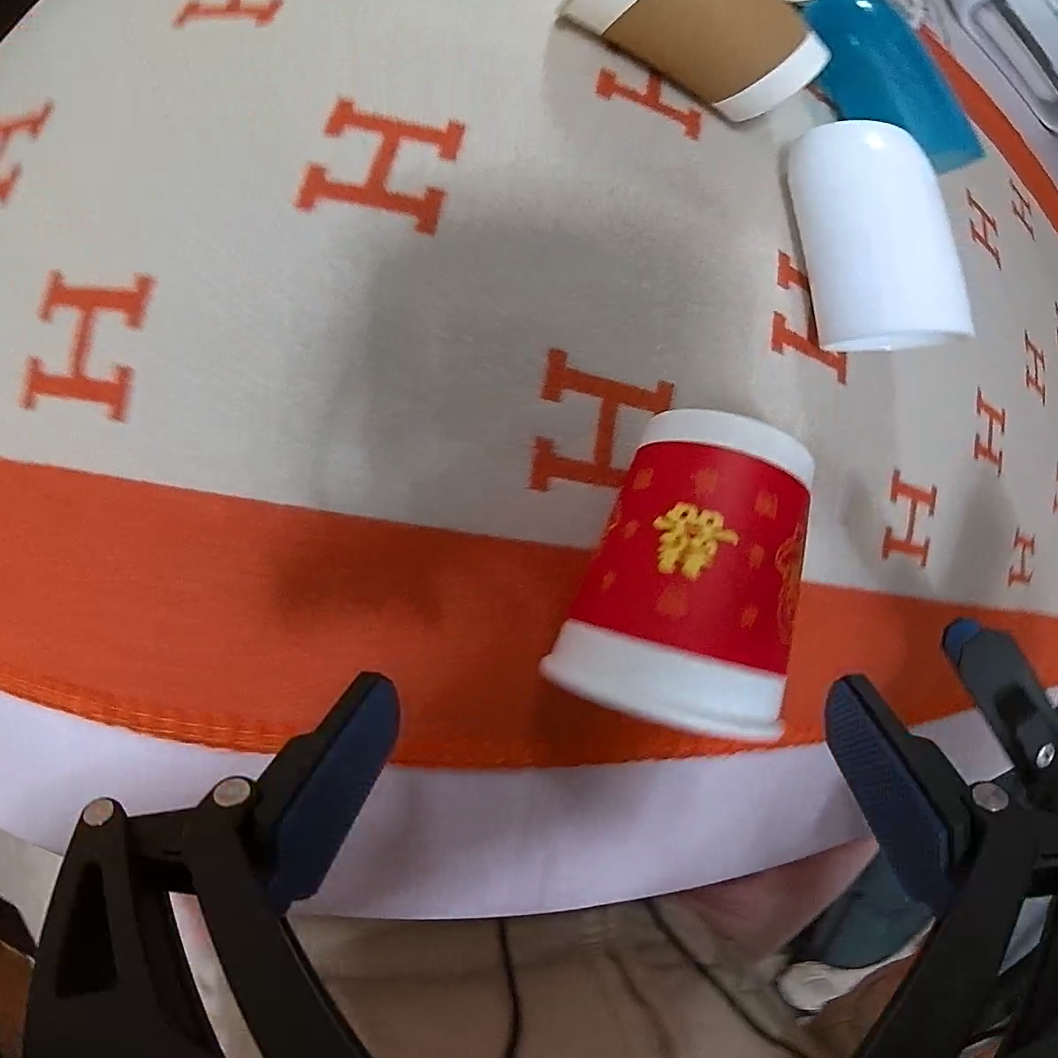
Looking at the image, the white cup located at (871, 213) is positioned relative to the red paper cup located at (679, 627) in this vertical direction: up.
Which way the red paper cup located at (679, 627) moves to reach the white cup located at (871, 213), left or right in the image: right.
